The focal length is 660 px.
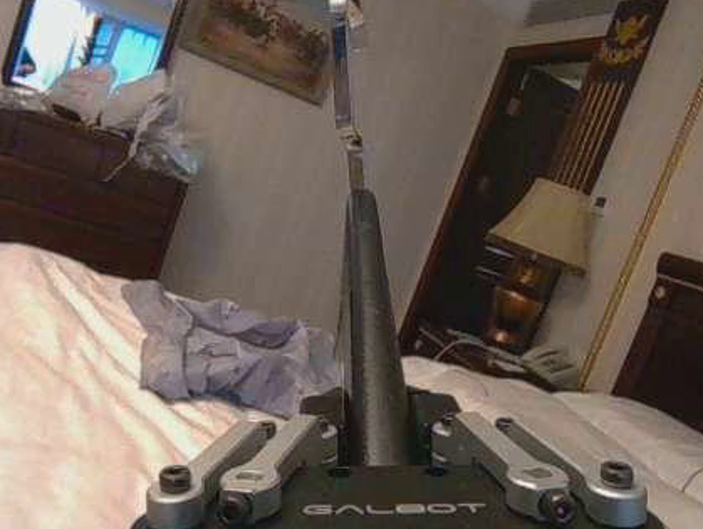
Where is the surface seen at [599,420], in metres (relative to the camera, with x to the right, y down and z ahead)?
(0.731, 0.460, 1.962)

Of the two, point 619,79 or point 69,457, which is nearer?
point 69,457

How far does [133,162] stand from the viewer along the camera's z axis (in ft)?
9.67

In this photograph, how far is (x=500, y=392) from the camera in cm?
179.5

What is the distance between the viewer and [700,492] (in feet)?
5.44

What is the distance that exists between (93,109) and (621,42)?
8.016 ft

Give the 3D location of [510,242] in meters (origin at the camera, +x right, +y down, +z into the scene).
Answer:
(0.656, -0.091, 2.738)

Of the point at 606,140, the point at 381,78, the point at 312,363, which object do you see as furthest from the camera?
the point at 381,78

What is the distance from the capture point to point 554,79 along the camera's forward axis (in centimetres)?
372.2

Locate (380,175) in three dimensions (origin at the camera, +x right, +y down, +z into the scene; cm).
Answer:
(16.7, -52.8, 392.3)

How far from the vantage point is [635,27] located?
9.787ft

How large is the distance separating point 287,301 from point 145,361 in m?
2.80

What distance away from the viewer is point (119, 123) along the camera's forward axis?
298.0 cm

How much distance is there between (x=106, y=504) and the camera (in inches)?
28.10

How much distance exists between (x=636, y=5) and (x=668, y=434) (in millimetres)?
2013

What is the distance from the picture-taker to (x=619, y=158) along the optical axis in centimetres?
286.9

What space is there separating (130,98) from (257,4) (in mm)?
932

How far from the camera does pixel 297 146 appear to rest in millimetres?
3713

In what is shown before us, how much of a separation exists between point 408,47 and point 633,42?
1.28m

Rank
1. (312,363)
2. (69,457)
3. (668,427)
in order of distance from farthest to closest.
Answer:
(668,427) → (312,363) → (69,457)

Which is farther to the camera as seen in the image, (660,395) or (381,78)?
(381,78)

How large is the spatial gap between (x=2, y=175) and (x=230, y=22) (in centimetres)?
139.4
